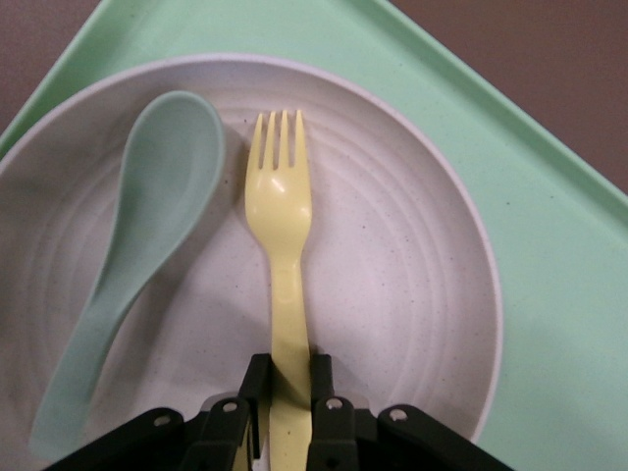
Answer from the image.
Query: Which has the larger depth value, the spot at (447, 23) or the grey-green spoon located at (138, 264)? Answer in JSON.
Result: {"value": "spot at (447, 23)"}
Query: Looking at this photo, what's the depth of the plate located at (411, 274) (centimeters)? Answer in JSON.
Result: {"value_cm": 15.8}
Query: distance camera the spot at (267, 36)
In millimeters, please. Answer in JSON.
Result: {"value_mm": 157}
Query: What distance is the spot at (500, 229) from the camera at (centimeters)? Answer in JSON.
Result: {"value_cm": 16.4}
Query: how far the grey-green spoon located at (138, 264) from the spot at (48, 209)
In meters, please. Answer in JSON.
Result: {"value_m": 0.039}
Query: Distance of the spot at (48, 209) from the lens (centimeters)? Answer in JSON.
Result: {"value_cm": 13.8}
